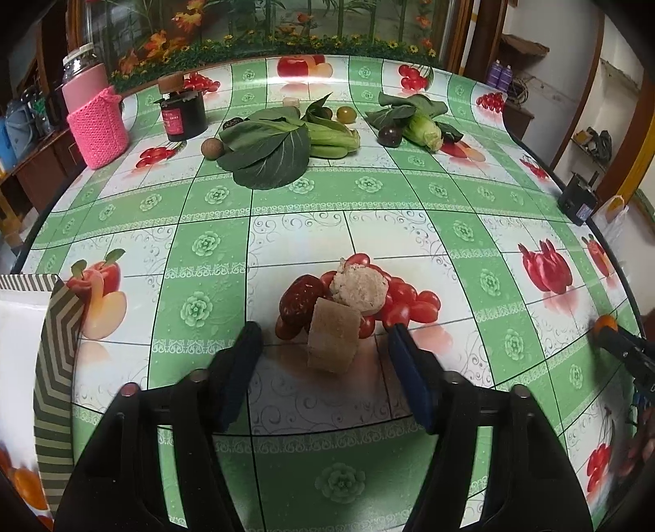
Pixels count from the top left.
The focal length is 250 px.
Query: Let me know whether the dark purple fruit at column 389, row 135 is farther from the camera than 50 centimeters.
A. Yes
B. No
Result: B
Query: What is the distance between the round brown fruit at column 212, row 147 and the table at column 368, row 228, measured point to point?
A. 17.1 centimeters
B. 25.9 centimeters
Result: A
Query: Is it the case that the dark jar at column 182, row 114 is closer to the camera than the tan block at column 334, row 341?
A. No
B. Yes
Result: A
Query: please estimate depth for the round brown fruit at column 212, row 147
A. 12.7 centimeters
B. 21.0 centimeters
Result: B
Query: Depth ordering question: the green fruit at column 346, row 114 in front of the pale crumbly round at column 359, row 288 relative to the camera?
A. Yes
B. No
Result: B
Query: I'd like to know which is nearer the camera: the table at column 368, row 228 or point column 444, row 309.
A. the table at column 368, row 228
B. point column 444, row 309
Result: B
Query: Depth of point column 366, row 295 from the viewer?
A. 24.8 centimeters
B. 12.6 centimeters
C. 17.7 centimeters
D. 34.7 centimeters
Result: B
